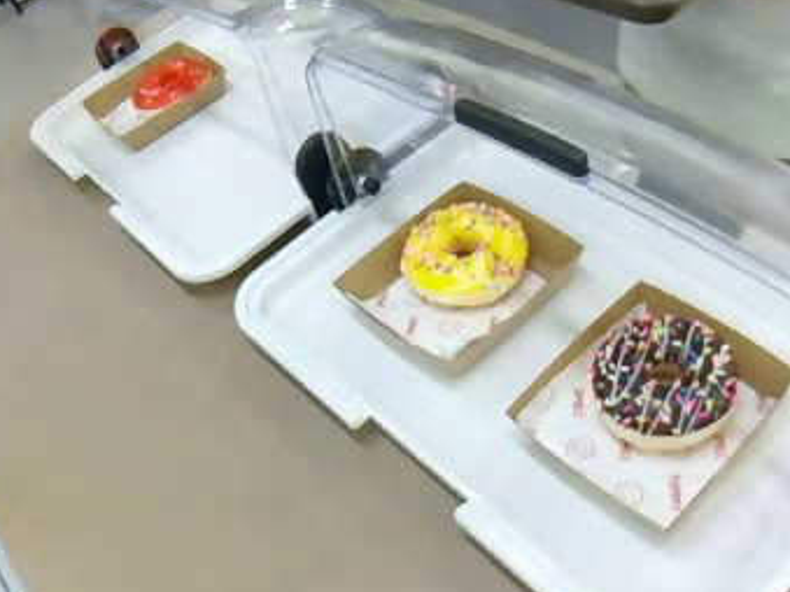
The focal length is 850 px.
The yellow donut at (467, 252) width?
9.2 cm

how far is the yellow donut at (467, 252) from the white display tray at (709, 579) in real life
30.0 cm

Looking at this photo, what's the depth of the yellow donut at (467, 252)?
62.3 cm

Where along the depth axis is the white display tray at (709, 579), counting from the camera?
44.7 cm

